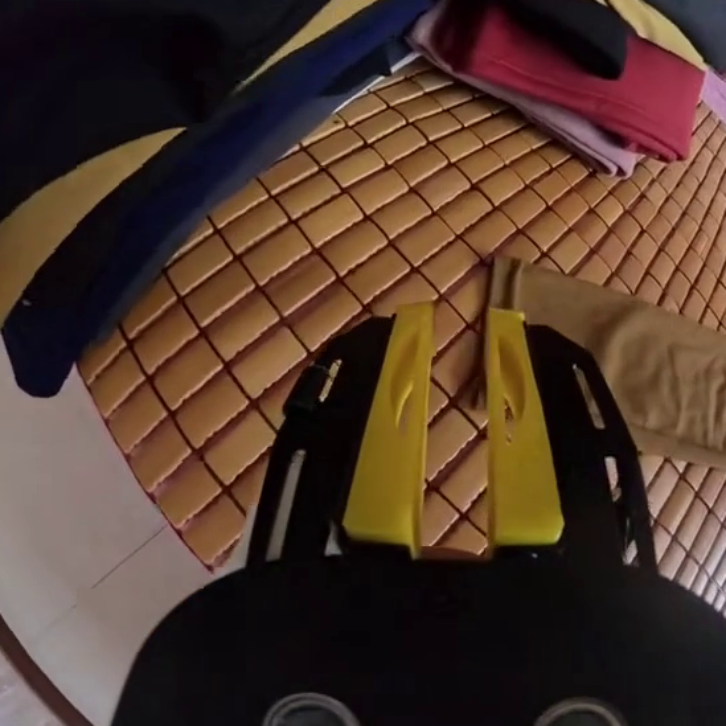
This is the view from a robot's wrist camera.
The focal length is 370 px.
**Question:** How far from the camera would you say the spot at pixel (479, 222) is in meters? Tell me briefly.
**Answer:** The spot at pixel (479, 222) is at a depth of 0.221 m.

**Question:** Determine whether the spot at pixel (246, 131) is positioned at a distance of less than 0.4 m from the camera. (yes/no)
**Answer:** yes

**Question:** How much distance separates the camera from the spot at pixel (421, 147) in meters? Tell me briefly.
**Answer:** The spot at pixel (421, 147) sits 0.230 m from the camera.

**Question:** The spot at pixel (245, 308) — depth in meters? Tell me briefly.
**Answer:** The spot at pixel (245, 308) appears at a camera distance of 0.197 m.

